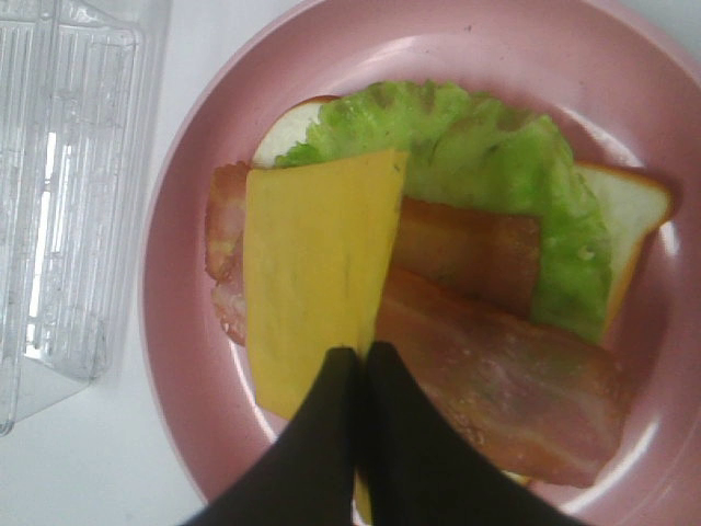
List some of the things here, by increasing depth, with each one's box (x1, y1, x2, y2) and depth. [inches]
1. bread slice: [575, 162, 673, 325], 5.7 in
2. bacon slice: [376, 268, 628, 487], 5.7 in
3. pink plate: [142, 0, 701, 526], 6.1 in
4. bacon slice: [392, 197, 540, 318], 6.1 in
5. green lettuce leaf: [276, 82, 611, 341], 6.3 in
6. bread slice: [251, 96, 334, 169], 7.5 in
7. bacon slice: [205, 162, 249, 344], 7.8 in
8. clear plastic container: [0, 0, 170, 436], 10.5 in

